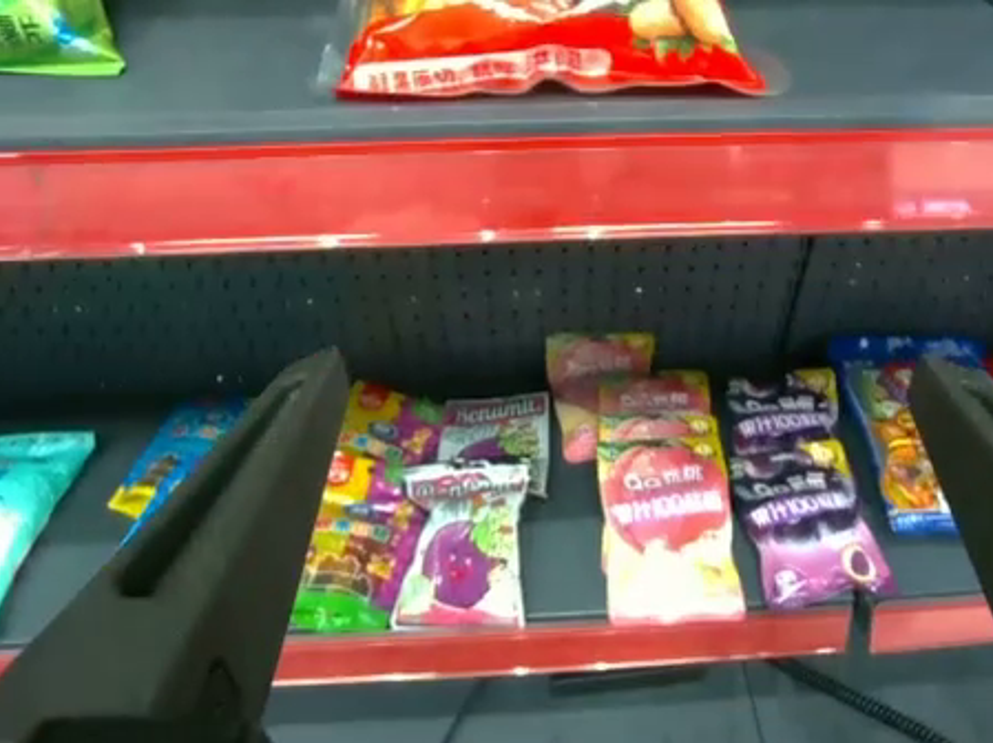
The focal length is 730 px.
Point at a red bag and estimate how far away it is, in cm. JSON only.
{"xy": [438, 47], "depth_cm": 29.5}
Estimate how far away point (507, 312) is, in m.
0.71
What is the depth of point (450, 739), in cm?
87.4
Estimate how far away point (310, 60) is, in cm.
32.9
